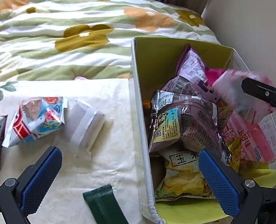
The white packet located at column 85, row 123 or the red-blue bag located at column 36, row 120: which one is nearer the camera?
Should be the red-blue bag.
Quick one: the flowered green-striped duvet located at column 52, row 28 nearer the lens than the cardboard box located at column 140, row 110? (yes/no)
No
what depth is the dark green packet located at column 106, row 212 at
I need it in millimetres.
236 millimetres or so.
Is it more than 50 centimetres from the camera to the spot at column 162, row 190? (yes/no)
No
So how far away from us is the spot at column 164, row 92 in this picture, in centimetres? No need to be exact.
Around 25 centimetres.
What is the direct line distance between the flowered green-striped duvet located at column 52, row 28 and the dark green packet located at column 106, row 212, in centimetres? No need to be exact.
My estimate is 85 centimetres.
